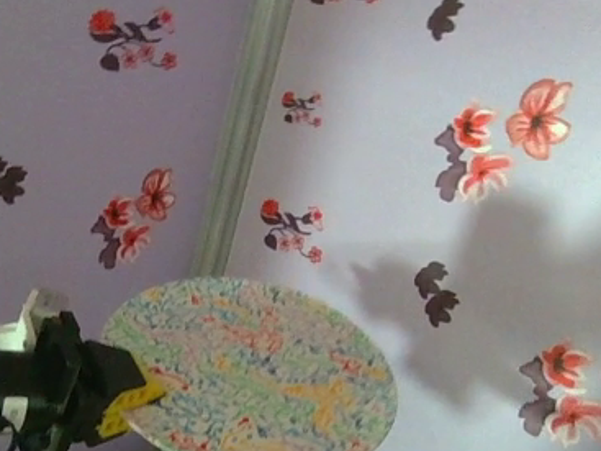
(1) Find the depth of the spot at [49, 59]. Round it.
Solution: Depth: 26 in.
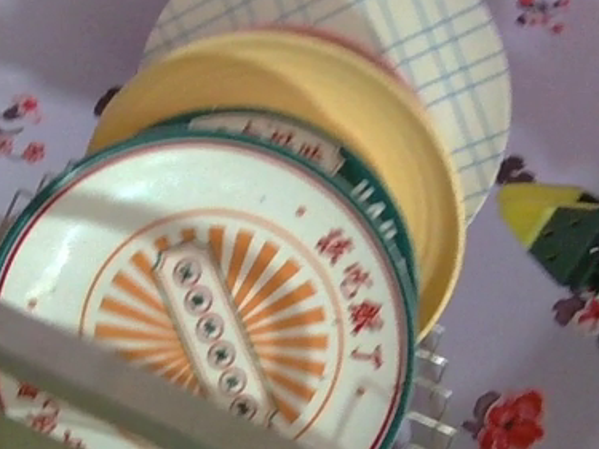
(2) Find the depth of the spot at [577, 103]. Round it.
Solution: Depth: 30 in.
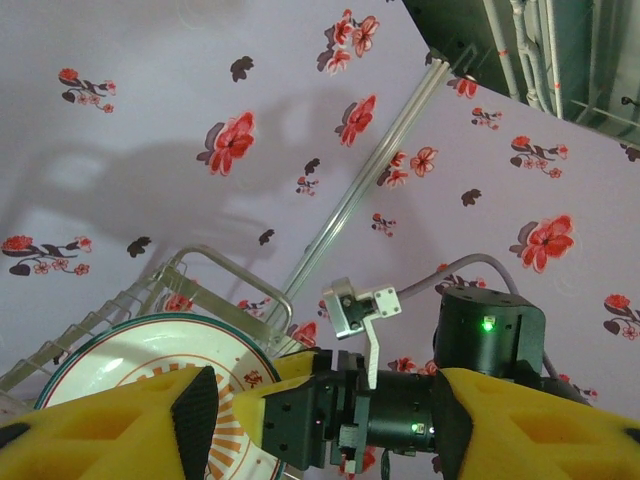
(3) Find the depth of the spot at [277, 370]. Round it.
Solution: Depth: 13 in.
